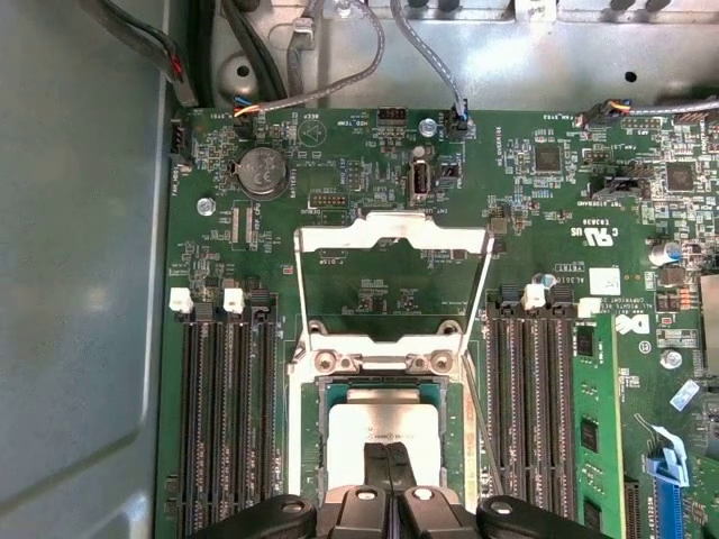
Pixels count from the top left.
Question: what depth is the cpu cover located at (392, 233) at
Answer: I'd say 131 millimetres.

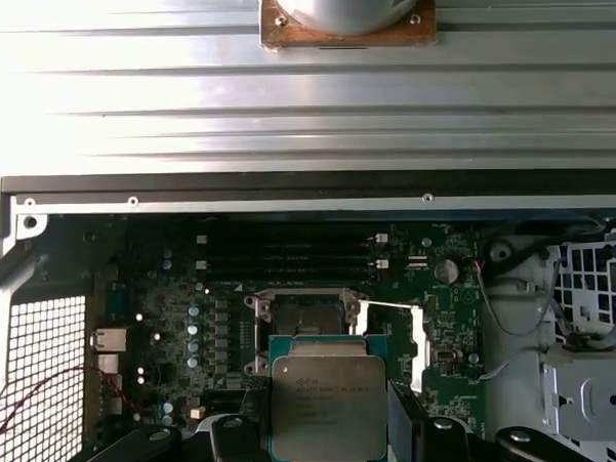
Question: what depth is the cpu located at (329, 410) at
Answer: I'd say 148 millimetres.

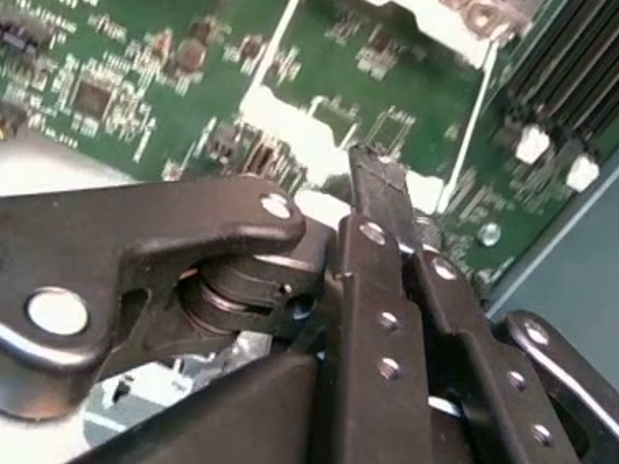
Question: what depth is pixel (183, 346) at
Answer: I'd say 107 millimetres.

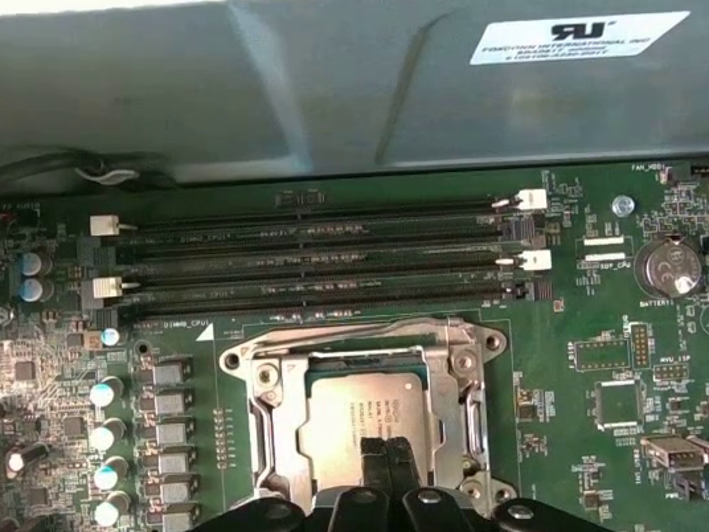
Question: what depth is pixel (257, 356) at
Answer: I'd say 185 millimetres.

